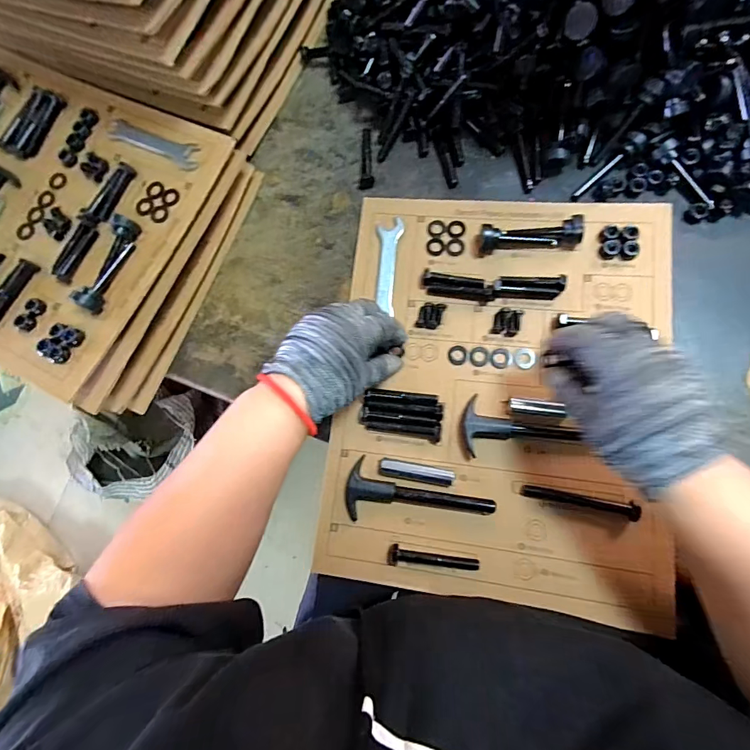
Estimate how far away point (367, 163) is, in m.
0.448
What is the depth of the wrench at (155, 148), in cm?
42.9
